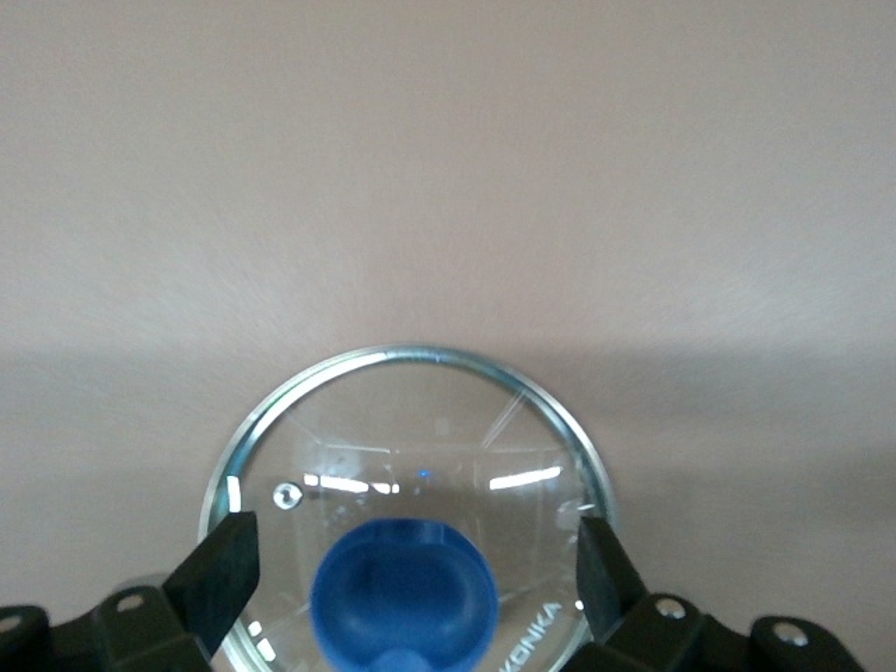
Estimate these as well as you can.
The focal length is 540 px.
- How far does the hand need to go straight ahead to be even with the lid @ (422, 433)?
A. 0.123 meters
B. 0.225 meters
C. 0.409 meters
D. 0.068 meters
- D
- Find how much the lid @ (422, 433) is above or below the end effector axis, per the wrist camera. In m, please.
- 0.018 meters up
